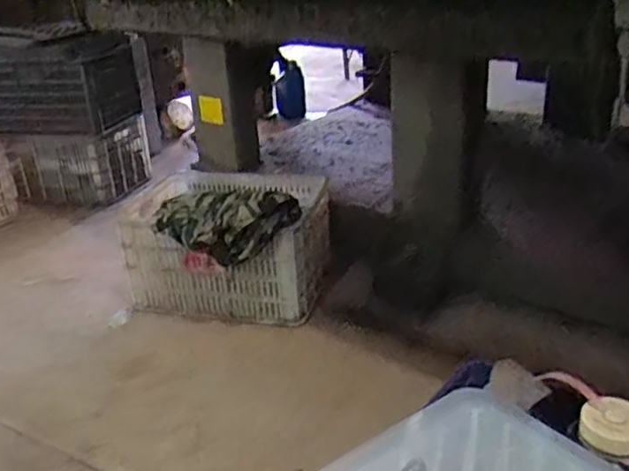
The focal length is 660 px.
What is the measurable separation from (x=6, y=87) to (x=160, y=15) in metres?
0.95

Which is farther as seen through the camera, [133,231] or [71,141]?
[71,141]

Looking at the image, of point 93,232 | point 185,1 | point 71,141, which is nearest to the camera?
point 185,1

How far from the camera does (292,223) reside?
146.7 centimetres

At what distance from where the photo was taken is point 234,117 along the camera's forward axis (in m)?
1.97

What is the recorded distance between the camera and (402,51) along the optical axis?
57.47 inches

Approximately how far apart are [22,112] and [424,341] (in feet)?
5.51

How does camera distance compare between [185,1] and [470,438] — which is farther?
[185,1]

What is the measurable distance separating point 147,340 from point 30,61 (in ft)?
4.43

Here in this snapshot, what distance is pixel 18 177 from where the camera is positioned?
2.38m

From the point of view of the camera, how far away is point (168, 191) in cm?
177.5

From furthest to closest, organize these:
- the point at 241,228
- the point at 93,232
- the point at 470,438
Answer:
the point at 93,232 > the point at 241,228 > the point at 470,438

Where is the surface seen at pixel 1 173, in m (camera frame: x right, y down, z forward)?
(-1.056, -0.210, 2.184)

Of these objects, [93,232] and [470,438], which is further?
[93,232]

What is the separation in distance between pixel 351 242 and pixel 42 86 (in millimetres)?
1278

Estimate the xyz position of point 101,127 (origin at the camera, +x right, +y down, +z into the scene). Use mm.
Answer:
(-762, -387, 2332)

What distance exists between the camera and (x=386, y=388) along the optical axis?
122.9 centimetres

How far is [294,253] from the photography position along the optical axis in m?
1.50

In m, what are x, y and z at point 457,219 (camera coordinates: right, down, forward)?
(0.318, -0.037, 1.497)

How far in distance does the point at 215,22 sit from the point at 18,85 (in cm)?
107.8

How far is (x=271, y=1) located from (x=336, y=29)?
16.2 centimetres

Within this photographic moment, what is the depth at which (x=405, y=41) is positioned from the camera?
1.40m

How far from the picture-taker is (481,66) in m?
1.30
